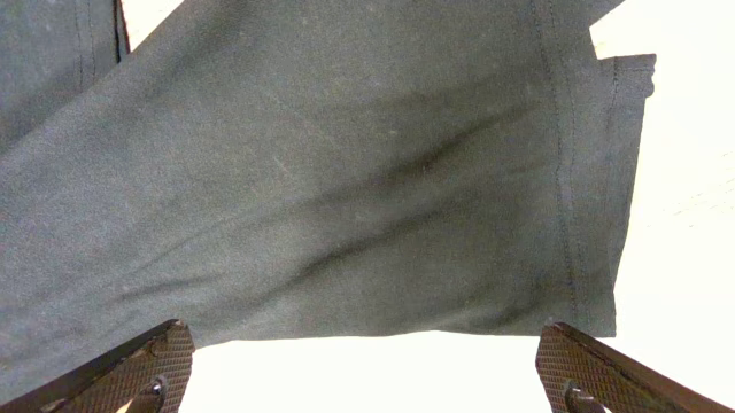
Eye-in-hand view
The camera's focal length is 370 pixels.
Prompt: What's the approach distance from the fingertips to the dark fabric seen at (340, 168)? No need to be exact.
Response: 12 cm

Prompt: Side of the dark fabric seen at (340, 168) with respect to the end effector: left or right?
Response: left

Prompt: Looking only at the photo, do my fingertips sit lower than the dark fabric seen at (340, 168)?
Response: yes

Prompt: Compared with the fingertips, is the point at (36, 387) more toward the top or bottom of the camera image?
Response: bottom

